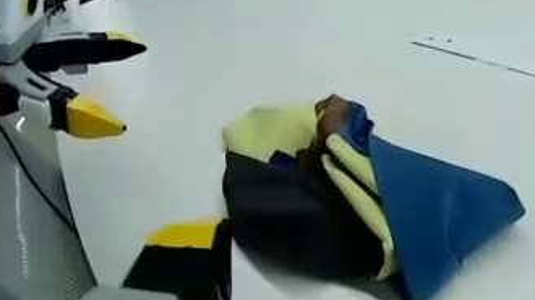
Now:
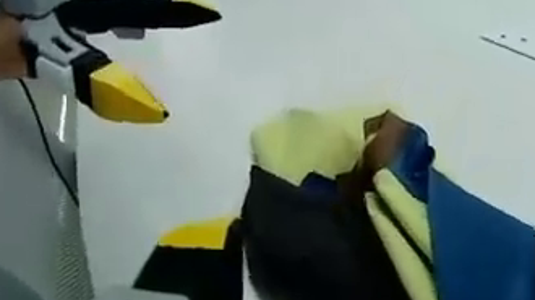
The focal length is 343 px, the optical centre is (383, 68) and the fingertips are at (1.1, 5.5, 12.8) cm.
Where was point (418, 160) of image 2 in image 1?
[360, 128]
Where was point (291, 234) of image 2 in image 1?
[267, 203]
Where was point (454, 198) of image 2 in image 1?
[390, 152]
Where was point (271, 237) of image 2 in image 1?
[251, 207]
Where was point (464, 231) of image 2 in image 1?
[400, 172]
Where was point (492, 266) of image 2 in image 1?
[424, 193]
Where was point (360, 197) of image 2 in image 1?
[318, 160]
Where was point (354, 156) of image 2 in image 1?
[310, 135]
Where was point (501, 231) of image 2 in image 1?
[426, 168]
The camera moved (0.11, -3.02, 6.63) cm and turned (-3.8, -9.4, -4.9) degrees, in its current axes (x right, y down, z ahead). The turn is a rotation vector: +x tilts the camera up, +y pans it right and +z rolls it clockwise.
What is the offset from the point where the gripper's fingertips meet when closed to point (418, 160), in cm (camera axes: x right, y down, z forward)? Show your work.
In image 1: (360, 128)
Lens distortion: small
Without the rotation = (360, 128) rotated by (3.8, 9.4, 4.9) degrees = (412, 105)
Parallax in y = 105 - 160 = -55 px
Pixels from centre = 105 - 68 = 37 px
Depth = (focal length · move down - pixels from centre · move ahead) / parallax = (343 · (-3.02) - 37 · 6.63) / (-55) = (-1035.86 - 245.31) / (-55) = -1281.17 / (-55) = 23.3 cm
Right of the camera ≈ 2.4 cm
Down from the camera ≈ 6.4 cm
Offset = (right, down, depth) - fingertips = (2.4, 6.4, 23.3) - (1.1, 5.5, 12.8) = (1.3, 0.9, 10.5) cm
Between the fingers? no
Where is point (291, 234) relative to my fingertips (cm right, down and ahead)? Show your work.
In image 1: (267, 203)
Lens distortion: too large to triangulate
Depth ≈ 20.1 cm
Right of the camera ≈ -6.1 cm
Down from the camera ≈ 10.9 cm
Offset = (right, down, depth) - fingertips = (-6.1, 10.9, 20.1) - (1.1, 5.5, 12.8) = (-7.2, 5.4, 7.3) cm
Between the fingers? no
